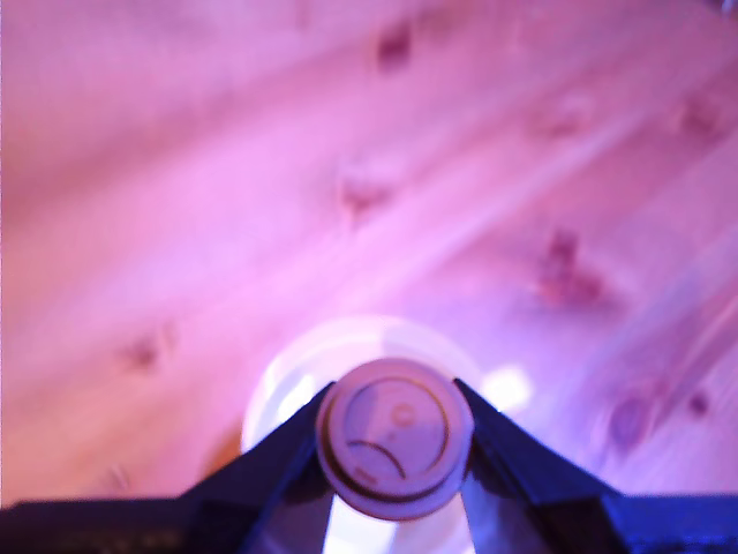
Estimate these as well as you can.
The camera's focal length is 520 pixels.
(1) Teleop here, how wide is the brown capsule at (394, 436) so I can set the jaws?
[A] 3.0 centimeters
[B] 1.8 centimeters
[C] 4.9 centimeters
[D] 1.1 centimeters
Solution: A
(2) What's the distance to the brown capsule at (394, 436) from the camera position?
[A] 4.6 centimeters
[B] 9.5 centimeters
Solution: B
